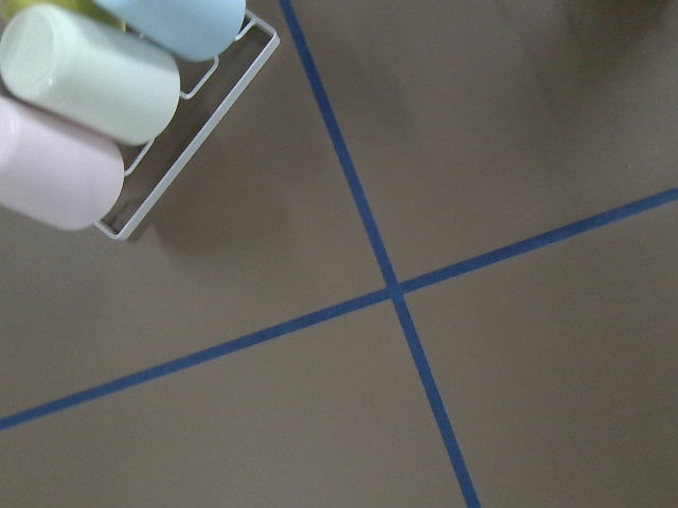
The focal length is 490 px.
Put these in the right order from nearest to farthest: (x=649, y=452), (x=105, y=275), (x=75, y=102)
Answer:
(x=75, y=102) → (x=649, y=452) → (x=105, y=275)

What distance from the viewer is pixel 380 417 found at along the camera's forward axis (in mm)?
392

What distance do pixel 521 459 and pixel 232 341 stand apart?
246 millimetres

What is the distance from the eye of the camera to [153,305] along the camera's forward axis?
41.9cm

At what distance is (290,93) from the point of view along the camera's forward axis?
416 millimetres

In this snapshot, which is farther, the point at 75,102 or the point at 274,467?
the point at 274,467

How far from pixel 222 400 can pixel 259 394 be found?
0.031 meters

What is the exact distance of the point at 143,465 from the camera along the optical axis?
411 millimetres

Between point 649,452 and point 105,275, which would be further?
point 105,275

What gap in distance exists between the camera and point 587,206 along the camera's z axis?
38.4cm

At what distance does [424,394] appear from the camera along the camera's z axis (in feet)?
1.278

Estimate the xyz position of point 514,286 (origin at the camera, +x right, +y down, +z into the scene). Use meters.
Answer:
(0.137, 0.023, 0.387)

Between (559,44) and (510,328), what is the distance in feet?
0.755

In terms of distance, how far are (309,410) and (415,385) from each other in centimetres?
8.8

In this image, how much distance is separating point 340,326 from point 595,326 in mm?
197

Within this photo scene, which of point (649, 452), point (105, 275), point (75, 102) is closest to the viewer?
point (75, 102)

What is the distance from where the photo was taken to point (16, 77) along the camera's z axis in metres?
0.284

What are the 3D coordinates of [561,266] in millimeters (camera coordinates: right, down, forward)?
(173, 7, 384)

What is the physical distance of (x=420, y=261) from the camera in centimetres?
39.6

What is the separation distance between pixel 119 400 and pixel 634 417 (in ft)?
1.351

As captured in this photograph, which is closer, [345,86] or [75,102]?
[75,102]

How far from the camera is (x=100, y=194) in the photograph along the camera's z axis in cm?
32.4

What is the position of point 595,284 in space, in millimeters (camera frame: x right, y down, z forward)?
(198, 21, 380)
